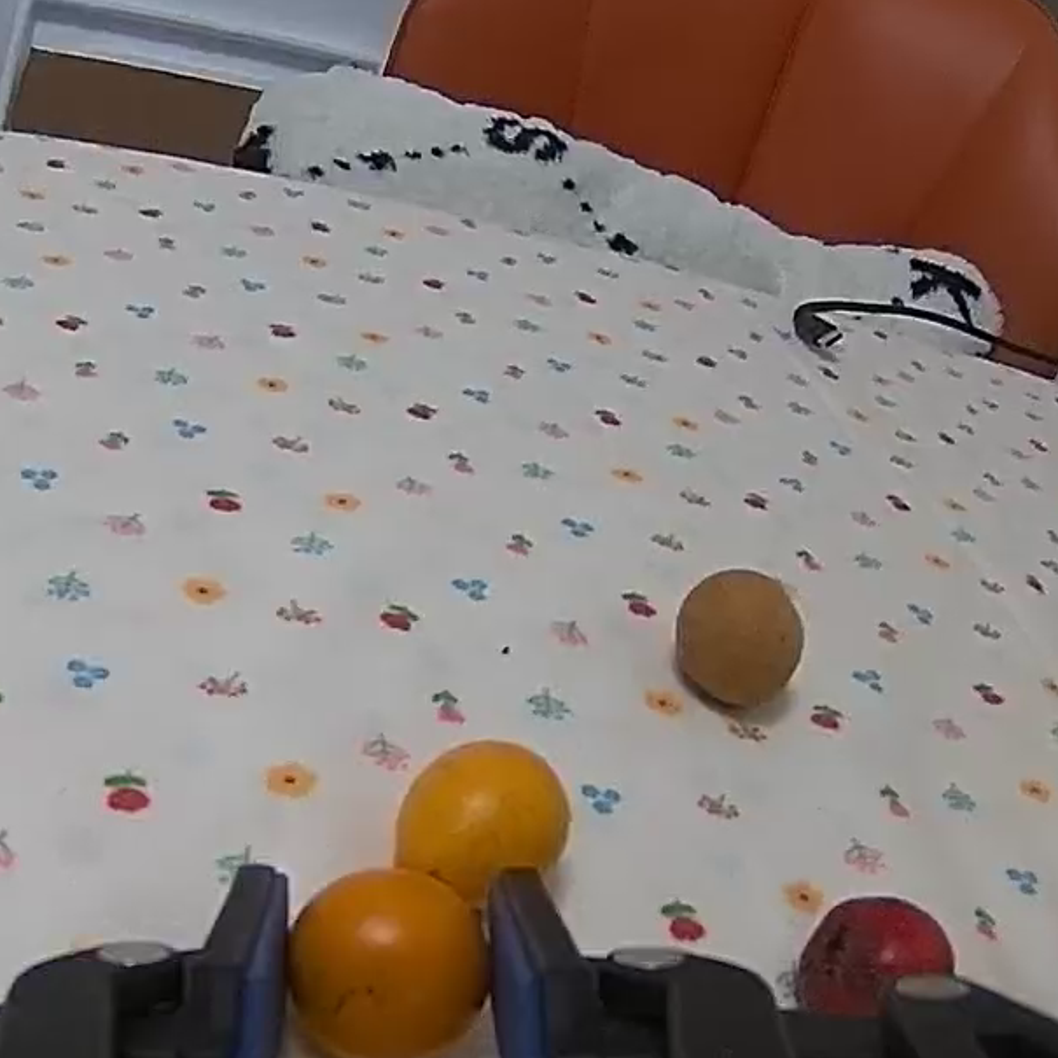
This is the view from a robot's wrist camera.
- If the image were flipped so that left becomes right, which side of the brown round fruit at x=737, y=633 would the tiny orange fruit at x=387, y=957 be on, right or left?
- Right
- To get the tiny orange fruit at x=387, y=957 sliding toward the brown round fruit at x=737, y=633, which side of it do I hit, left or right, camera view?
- Left
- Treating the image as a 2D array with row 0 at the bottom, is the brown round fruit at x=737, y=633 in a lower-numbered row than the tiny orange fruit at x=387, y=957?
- No
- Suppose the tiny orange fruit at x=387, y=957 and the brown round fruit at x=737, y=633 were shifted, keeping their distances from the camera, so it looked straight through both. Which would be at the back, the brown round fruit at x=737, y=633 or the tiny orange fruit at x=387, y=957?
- The brown round fruit
